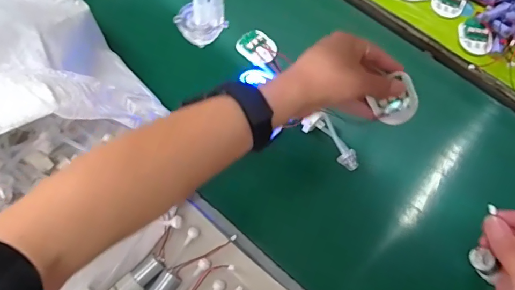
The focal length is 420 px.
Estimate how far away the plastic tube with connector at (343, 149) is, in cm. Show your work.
Edges: (305, 117), (358, 165)
Physical size ≈ 9.2 cm
Size in pixels = √((358 − 305)² + (165 − 117)²) = 72 px
Distance = focal length × physical size ÷ size in pixels = 420 × 9.2 ÷ 72 = 53.7 cm
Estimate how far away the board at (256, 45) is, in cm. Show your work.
Edges: (242, 35), (272, 60)
Physical size ≈ 5.9 cm
Size in pixels = √((272 − 242)² + (60 − 35)²) = 39 px
Distance = focal length × physical size ÷ size in pixels = 420 × 5.9 ÷ 39 = 63.5 cm
